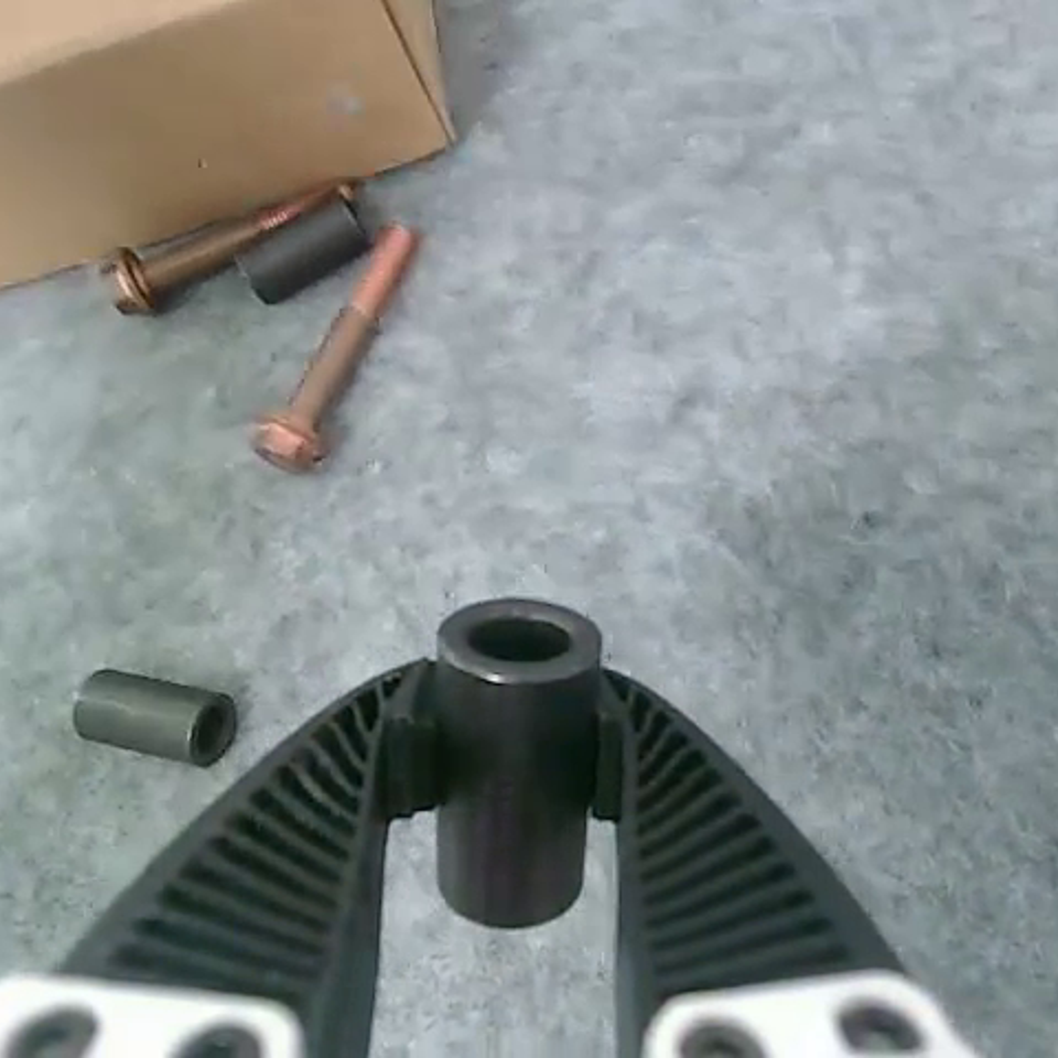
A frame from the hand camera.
- max dimension of the loose sleeve near (153, 715): 4 centimetres
- the loose sleeve near (153, 715) span across: 2 centimetres
- the dark sleeve near (512, 772)/the loose bolt closer to camera: the dark sleeve
- depth of the loose sleeve near (153, 715): 24 centimetres
